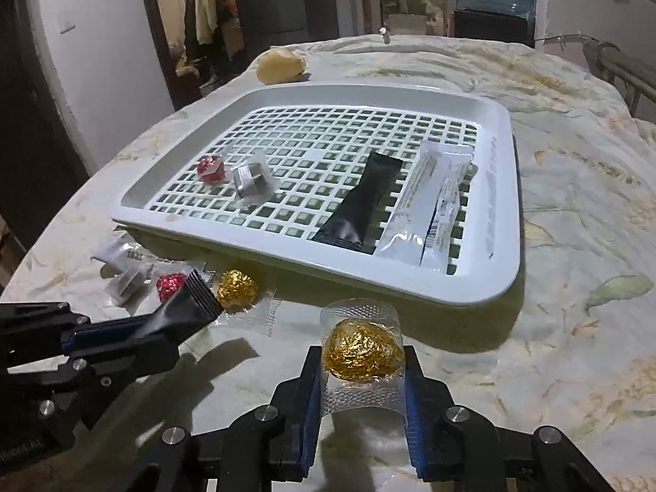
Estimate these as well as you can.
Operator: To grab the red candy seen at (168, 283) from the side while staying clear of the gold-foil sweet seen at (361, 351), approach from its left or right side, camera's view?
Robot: left
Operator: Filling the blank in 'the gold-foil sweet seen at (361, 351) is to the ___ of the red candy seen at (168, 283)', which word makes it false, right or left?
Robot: left
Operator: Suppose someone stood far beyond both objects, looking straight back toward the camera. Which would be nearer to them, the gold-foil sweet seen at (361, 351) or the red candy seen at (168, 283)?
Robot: the red candy
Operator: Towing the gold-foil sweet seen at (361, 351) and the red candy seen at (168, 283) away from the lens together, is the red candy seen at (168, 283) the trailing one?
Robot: no
